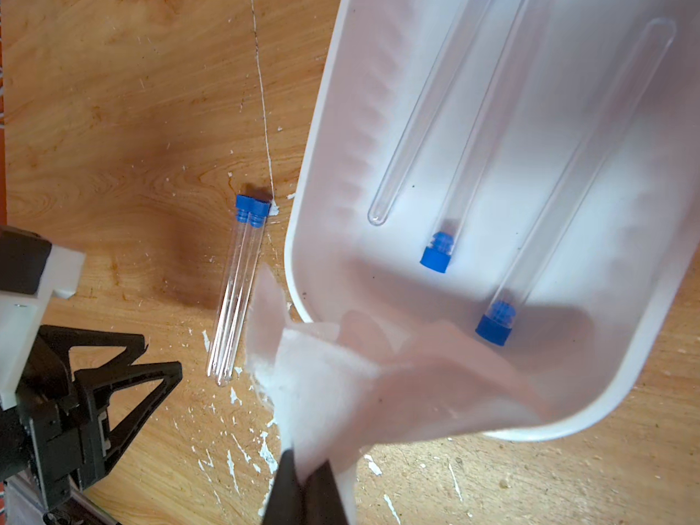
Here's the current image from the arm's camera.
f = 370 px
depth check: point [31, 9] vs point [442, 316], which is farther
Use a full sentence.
Of point [31, 9] and point [442, 316], the more distant from the viewpoint is point [31, 9].
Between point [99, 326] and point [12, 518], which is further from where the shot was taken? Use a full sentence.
Ranking point [12, 518] and point [99, 326] by depth, the farther comes out as point [12, 518].
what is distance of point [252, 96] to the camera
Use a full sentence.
The estimated depth of point [252, 96] from the camera is 30.6 cm.
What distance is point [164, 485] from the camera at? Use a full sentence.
The estimated depth of point [164, 485] from the camera is 38.0 cm.
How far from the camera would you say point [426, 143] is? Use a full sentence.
In camera coordinates, point [426, 143] has a depth of 23.9 cm.
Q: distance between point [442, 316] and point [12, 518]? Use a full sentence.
As the crow flies, point [442, 316] to point [12, 518] is 82.3 cm.
